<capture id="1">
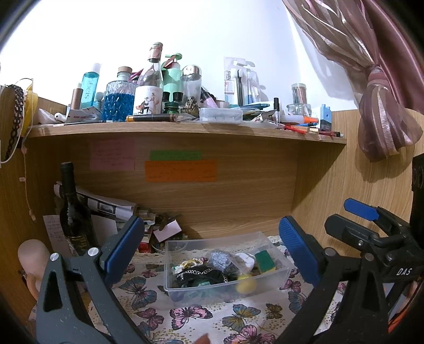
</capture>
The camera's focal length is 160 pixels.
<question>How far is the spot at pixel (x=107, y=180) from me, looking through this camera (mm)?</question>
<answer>406 mm</answer>
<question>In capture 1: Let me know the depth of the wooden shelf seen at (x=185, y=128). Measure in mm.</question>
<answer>232 mm</answer>
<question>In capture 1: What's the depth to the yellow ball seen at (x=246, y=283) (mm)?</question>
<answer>250 mm</answer>
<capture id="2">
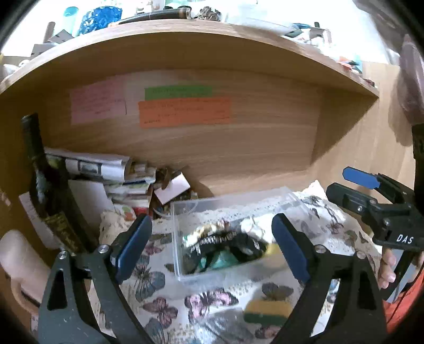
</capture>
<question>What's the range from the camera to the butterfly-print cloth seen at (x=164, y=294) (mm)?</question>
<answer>195 mm</answer>
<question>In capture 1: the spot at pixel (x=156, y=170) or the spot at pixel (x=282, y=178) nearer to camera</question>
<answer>the spot at pixel (x=156, y=170)</answer>
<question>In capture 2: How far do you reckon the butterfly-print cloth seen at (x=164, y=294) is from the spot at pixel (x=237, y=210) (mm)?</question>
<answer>245 mm</answer>
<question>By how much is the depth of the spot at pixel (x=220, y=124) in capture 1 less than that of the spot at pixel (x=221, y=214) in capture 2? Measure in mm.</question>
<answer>118 mm</answer>
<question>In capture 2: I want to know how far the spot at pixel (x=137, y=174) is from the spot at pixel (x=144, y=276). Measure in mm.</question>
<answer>190 mm</answer>
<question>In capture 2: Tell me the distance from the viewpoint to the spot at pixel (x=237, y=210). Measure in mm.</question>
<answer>372 mm</answer>
